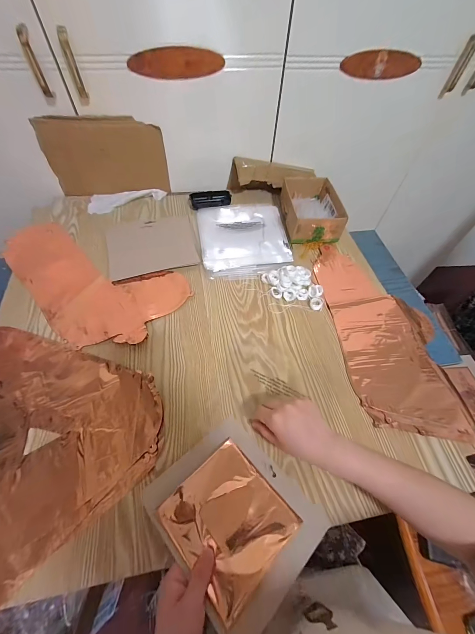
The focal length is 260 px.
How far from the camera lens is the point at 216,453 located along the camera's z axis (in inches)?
15.15

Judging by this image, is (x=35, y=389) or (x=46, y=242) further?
(x=46, y=242)

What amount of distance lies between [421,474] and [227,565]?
0.261 m

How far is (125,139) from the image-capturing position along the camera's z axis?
0.587 metres

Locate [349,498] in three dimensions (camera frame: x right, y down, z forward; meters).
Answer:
(0.158, 0.255, 0.372)

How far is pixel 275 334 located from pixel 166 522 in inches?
13.08

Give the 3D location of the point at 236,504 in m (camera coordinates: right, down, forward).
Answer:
(-0.001, 0.243, 0.344)

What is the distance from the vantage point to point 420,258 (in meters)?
1.359

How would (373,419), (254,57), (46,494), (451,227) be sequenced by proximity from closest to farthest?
(46,494) → (373,419) → (254,57) → (451,227)

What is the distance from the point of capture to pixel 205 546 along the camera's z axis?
317 mm

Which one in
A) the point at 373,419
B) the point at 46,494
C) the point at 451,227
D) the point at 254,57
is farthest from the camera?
the point at 451,227

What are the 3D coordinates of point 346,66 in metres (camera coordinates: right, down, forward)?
(0.255, -0.584, 0.618)

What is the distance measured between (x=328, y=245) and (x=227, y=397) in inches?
18.03

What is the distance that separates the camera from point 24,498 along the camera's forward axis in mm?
355

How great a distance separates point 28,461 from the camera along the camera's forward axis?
1.245ft

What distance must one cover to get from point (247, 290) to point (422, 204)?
1195 millimetres

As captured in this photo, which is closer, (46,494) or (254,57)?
(46,494)

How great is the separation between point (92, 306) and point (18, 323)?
0.445 ft

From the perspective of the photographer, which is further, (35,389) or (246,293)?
(246,293)

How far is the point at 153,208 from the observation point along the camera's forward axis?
722 millimetres

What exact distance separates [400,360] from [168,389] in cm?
42.7

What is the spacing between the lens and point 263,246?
2.099ft

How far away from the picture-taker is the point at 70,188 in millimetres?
706
